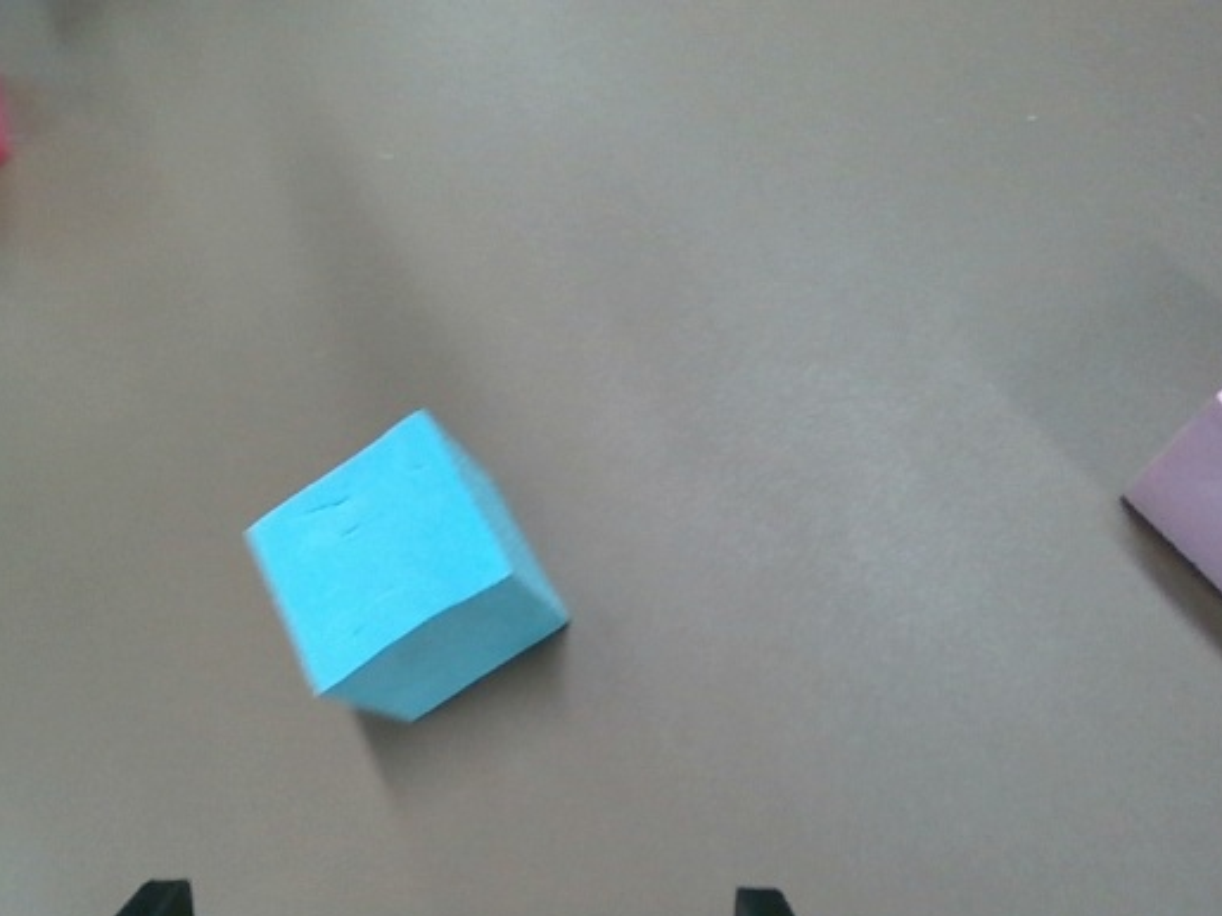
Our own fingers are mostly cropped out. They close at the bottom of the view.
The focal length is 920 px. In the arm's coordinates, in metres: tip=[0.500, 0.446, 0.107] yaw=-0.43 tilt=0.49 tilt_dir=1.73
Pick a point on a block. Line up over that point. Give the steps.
Block: pixel (409, 582)
Where the gripper would land: (606, 878)
Error right in the image ≈ -0.040 m
Error up in the image ≈ 0.080 m
Image right, in the arm's axes = (cos(yaw), sin(yaw)) = (cos(-0.43), sin(-0.43)) = (0.909, -0.417)
Image up, in the arm's axes = (-sin(yaw), cos(yaw)) = (0.417, 0.909)
Move = error right × image right + error up × image up = -0.040 × (0.909, -0.417) + 0.080 × (0.417, 0.909) = (-0.003, 0.089) m
Goal = tip + move = (0.500, 0.446) + (-0.003, 0.089) = (0.497, 0.535) m
Length of the move = √((-0.003)² + 0.089²) = 0.089 m
Lined up before the move (within 0.02 m)? 0.089 ≥ 0.02, so no
